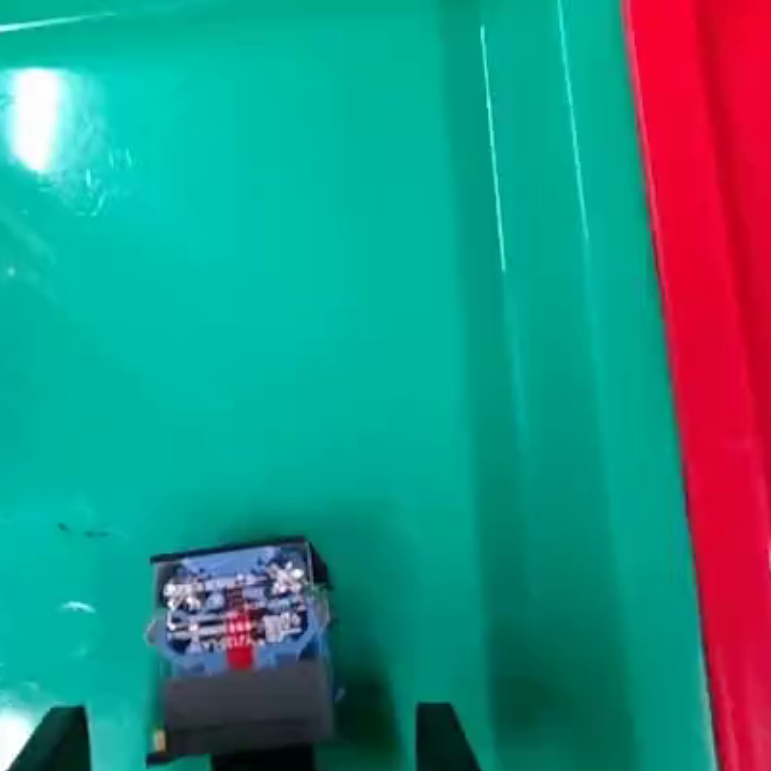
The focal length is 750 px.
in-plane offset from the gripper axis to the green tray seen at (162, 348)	Left 0.026 m, up 0.080 m.
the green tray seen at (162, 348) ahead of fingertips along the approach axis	0.044 m.
